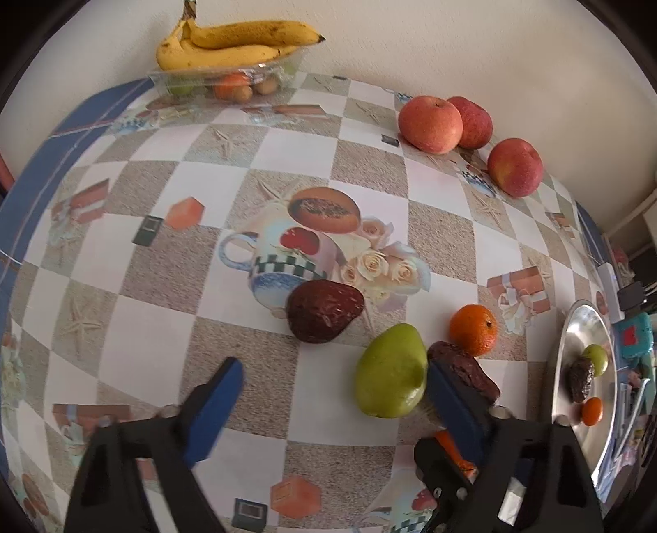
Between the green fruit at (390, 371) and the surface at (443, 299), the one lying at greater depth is the surface at (443, 299).
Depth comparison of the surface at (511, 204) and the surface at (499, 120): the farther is the surface at (499, 120).
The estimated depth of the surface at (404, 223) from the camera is 19 centimeters.
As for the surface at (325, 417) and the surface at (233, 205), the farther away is the surface at (233, 205).
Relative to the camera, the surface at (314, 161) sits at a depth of 20 centimeters.
